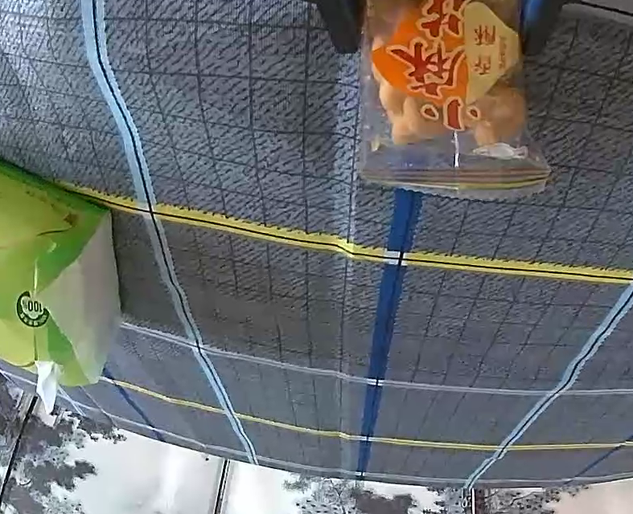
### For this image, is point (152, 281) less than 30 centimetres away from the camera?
Yep

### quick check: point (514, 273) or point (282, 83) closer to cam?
Point (282, 83)

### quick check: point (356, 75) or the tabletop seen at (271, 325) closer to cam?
Point (356, 75)

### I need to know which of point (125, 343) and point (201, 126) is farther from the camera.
Point (125, 343)

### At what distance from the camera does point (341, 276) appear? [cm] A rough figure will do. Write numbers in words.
Twenty-one centimetres

